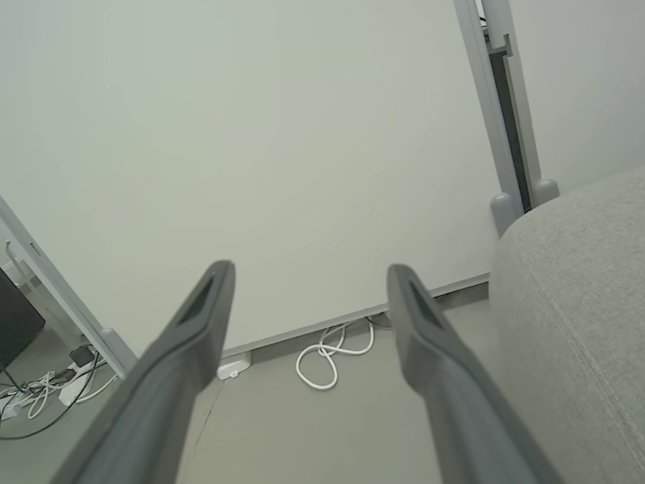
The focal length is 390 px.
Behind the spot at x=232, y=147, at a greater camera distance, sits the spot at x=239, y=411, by 138 millimeters.
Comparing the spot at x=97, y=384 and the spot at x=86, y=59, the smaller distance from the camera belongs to the spot at x=86, y=59.
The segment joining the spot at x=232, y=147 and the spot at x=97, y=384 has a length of 1006 millimeters.
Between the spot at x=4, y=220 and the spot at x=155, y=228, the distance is 348 millimeters.
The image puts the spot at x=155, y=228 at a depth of 821 millimeters.
